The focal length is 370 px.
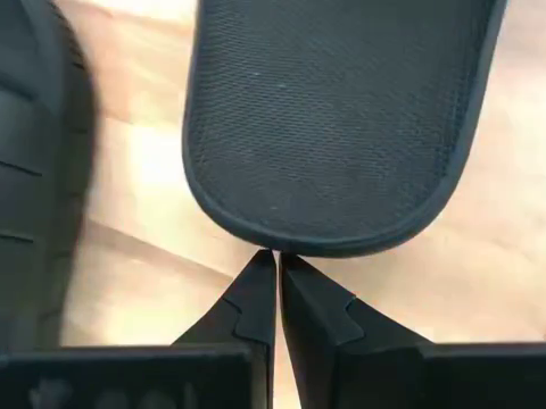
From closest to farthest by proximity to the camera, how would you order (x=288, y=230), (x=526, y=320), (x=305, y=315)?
1. (x=305, y=315)
2. (x=288, y=230)
3. (x=526, y=320)

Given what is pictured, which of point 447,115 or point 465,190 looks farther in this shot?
point 465,190

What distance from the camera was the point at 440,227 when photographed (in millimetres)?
126

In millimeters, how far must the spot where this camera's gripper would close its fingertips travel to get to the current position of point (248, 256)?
33

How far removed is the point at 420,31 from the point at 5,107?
5.26 inches

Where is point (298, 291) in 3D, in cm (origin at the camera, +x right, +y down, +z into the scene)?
(0.5, 1.9, 8.0)

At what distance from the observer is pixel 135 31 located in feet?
0.482

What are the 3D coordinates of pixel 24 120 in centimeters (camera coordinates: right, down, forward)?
(-8.7, -2.9, 12.3)

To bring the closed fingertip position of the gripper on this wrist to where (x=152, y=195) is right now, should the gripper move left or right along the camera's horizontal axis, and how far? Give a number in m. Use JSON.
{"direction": "left", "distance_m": 0.052}

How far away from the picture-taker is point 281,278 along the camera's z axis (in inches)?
3.62

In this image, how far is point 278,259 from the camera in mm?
101

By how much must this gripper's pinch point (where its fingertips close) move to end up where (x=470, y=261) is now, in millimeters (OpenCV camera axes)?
(61, 1, 15)

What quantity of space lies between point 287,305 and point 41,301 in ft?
0.330

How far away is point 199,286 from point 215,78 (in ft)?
0.262

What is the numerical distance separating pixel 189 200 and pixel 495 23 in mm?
112

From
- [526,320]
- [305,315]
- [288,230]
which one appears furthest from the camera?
[526,320]

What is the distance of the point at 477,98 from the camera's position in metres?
0.101

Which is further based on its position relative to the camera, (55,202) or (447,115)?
(55,202)

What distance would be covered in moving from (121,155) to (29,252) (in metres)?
0.051

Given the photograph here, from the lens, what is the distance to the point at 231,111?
103 millimetres

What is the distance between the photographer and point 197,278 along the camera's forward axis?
0.144 metres

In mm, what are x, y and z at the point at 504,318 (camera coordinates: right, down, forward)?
(74, 37, 123)

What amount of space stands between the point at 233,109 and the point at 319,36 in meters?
0.031

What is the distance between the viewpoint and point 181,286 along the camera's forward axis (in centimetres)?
14.6

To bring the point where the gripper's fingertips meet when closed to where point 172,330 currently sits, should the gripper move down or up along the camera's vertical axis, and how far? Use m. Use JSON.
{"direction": "down", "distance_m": 0.033}

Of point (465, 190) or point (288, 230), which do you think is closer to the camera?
point (288, 230)

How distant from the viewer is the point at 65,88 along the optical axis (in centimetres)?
13.5
